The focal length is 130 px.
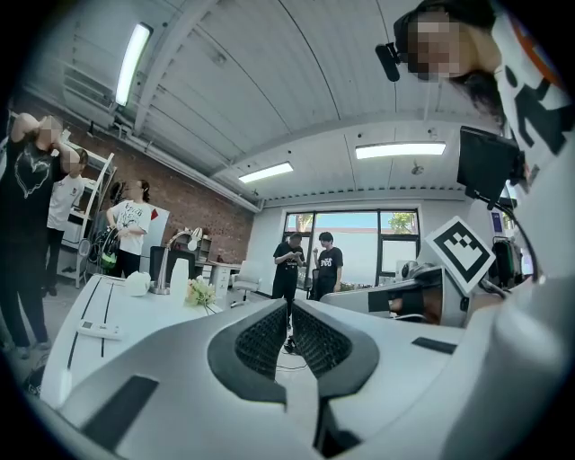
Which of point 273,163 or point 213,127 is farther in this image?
point 273,163

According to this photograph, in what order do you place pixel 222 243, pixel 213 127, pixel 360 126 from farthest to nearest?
1. pixel 222 243
2. pixel 213 127
3. pixel 360 126

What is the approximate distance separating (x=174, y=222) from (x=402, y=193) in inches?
196.27

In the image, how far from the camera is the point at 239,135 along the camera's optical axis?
1.888 meters

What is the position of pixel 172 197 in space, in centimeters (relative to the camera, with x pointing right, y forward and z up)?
(-250.7, 235.9, 75.0)

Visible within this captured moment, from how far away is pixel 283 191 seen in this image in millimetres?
3604

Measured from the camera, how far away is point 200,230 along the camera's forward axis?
67.0cm

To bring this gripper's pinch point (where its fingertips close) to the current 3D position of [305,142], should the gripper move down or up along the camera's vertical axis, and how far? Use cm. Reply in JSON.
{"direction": "up", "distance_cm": 134.0}

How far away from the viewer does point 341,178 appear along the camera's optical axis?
2.624m

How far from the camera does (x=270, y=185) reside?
3365 millimetres

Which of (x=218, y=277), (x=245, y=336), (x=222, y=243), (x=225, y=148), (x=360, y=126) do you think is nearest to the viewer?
(x=245, y=336)

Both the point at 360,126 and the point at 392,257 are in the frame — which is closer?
the point at 360,126

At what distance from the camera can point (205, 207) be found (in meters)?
3.038

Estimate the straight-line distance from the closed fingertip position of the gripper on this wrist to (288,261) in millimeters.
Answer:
1889

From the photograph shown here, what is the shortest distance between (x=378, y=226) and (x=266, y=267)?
122.75 inches

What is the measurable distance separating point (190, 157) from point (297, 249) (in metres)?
3.067

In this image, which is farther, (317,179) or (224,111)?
(317,179)

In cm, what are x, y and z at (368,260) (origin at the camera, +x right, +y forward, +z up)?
(178.9, 277.3, -63.7)

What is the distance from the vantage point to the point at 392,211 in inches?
108.30

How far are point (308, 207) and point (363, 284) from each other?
2.330 m

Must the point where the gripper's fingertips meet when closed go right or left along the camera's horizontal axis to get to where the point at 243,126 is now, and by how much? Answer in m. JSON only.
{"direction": "left", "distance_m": 0.696}

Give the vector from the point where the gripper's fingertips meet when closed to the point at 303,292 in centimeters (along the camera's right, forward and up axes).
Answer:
(35.5, 323.7, -152.4)

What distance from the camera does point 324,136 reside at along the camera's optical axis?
5.153ft

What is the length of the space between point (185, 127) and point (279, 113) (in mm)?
1688

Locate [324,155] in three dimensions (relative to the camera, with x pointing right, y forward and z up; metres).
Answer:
(0.610, 2.117, 1.309)

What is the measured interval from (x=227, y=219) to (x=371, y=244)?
3744mm

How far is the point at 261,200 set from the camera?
13.710 ft
